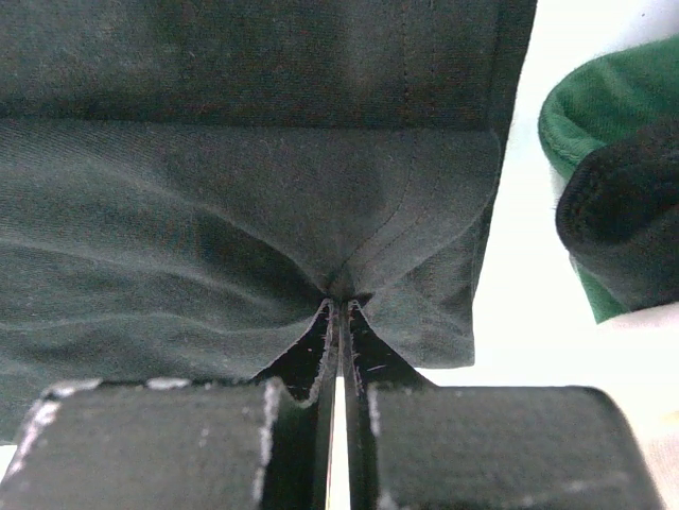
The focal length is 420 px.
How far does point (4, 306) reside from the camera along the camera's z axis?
0.421 feet

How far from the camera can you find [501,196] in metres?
0.13

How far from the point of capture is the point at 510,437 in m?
0.03

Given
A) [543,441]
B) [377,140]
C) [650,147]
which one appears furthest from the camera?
[377,140]

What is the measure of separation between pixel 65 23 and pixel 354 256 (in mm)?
88

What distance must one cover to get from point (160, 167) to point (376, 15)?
0.205 ft

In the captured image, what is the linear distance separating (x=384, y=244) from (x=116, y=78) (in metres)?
0.08

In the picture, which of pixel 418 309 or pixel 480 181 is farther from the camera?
pixel 418 309

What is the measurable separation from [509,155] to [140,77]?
10.0 centimetres

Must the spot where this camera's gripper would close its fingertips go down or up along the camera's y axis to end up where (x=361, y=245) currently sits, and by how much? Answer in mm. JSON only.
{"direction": "up", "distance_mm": 20}

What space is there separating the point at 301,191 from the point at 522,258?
0.286 feet

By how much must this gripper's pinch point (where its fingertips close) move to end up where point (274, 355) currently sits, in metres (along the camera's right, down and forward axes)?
(-0.025, 0.020, 0.008)

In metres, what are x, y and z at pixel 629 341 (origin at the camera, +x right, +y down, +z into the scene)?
(0.062, 0.018, 0.089)

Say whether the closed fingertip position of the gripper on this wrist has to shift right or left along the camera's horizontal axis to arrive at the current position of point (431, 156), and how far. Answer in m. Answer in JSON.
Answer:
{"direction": "right", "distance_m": 0.024}

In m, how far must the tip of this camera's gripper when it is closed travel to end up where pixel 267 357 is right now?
0.04

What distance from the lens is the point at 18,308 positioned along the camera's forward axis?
129mm

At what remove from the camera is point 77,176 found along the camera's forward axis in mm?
105

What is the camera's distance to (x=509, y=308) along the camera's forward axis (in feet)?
0.55

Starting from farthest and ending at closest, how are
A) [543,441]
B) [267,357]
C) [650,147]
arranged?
[267,357], [650,147], [543,441]

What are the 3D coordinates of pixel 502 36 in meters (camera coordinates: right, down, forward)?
(0.037, -0.051, 0.096)

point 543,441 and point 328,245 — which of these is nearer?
point 543,441

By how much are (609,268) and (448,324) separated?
0.08 metres

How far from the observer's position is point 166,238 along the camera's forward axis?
0.12 metres

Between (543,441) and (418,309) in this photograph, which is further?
(418,309)

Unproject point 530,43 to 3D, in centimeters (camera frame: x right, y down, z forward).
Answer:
(4.6, -5.3, 10.1)

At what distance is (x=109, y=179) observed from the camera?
0.11 meters

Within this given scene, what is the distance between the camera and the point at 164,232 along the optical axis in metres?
0.12
